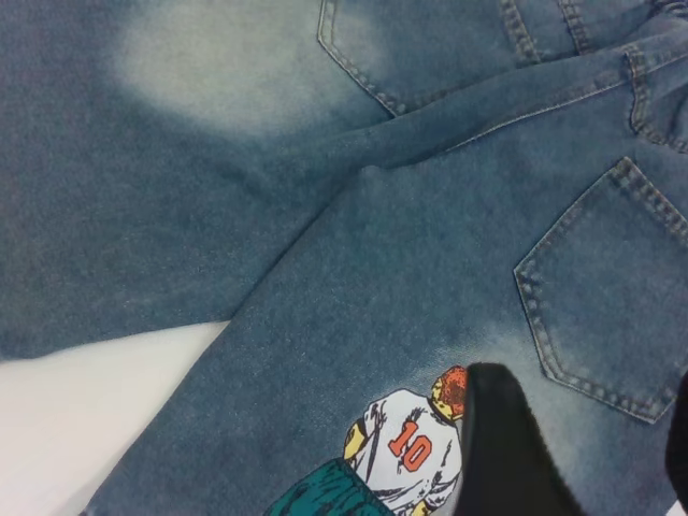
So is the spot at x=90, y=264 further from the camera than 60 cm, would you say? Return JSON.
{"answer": false}
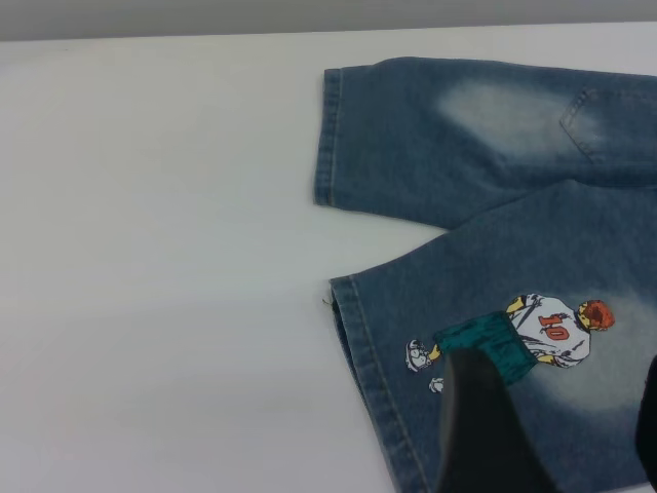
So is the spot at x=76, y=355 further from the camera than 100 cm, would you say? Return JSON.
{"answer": false}
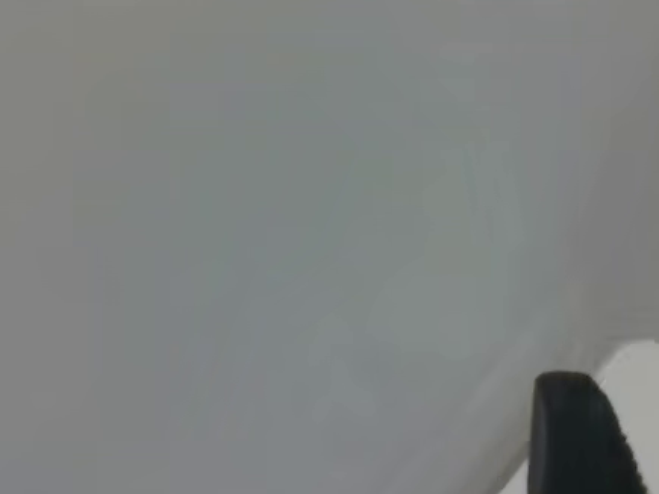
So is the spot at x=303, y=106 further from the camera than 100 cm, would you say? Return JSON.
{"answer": false}
